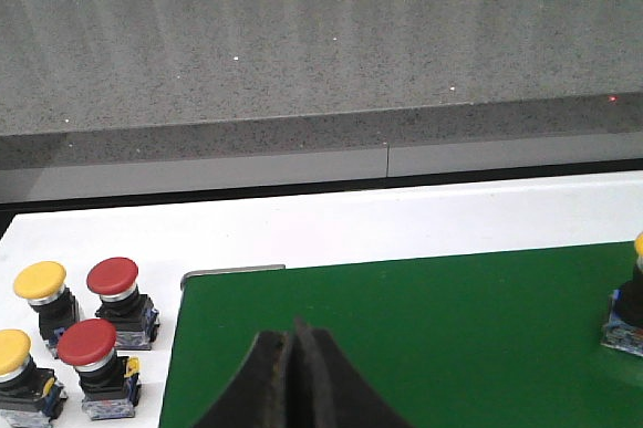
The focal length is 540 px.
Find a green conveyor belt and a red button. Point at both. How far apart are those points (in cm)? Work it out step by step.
Green conveyor belt: pixel (477, 343), depth ≈ 34.0 cm
Red button: pixel (113, 275), depth ≈ 40.7 cm
Gap in the image plane ≈ 25.2 cm
Depth gap = 40.7 - 34.0 = 6.7 cm
Straight-line distance = √(gap in the image plane² + depth gap²) = √(25.2² + 6.7²) = 26.1 cm
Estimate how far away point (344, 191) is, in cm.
59.7
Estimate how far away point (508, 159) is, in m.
0.577
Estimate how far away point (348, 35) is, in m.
0.677
